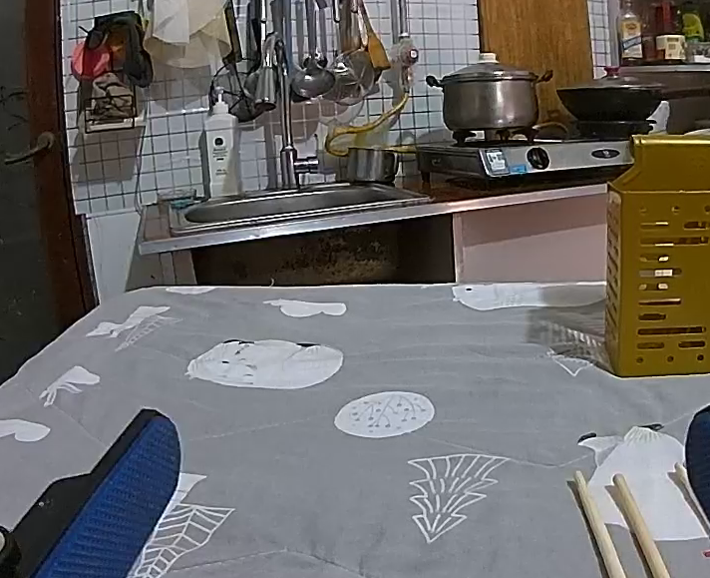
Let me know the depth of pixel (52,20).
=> 54.8 inches
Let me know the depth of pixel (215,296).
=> 25.2 inches
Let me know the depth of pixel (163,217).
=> 52.3 inches
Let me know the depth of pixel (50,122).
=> 57.5 inches
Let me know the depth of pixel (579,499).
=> 10.9 inches
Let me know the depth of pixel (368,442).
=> 13.9 inches
